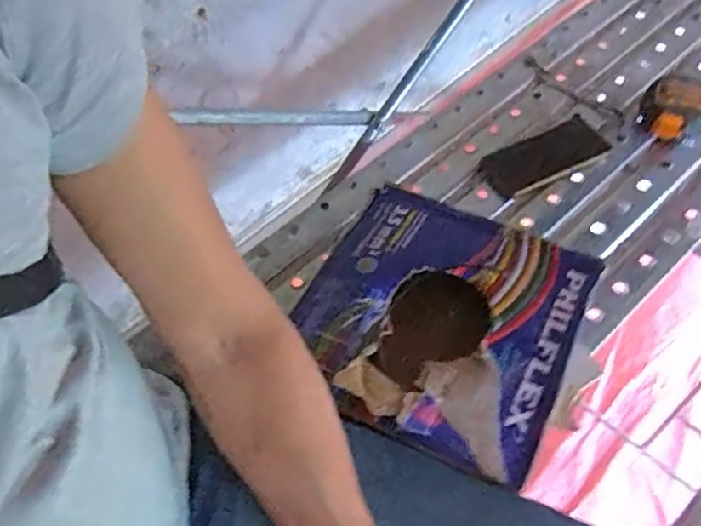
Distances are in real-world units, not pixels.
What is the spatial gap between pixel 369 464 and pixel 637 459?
2.43 m

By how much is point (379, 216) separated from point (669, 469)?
230.9 centimetres

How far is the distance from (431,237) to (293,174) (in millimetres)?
594

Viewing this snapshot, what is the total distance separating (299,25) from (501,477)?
0.75 meters

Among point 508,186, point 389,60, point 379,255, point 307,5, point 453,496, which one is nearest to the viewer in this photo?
point 453,496

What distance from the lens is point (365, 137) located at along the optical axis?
89.5 cm

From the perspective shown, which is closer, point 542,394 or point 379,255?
point 542,394

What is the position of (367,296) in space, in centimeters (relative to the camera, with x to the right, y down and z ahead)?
(1.8, 3.4, 62.4)

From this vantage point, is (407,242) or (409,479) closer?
(409,479)

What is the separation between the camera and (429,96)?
4.672 ft

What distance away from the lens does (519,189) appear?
0.81m

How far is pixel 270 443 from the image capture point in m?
0.42

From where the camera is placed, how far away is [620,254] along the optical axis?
2.437ft

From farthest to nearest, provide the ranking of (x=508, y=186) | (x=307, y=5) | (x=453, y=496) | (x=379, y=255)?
(x=307, y=5) → (x=508, y=186) → (x=379, y=255) → (x=453, y=496)

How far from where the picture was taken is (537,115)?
0.89 m

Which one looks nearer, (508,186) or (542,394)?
(542,394)

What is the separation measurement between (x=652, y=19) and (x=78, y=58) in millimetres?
1000

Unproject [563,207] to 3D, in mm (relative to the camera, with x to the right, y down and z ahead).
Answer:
(270, -71, 787)

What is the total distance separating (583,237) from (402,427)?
37.2cm

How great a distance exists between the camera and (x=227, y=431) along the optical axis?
427 millimetres

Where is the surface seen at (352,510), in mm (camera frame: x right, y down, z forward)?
(1, 172, 433)

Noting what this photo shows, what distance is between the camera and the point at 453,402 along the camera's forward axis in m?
0.56

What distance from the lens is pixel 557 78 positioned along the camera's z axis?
36.29 inches
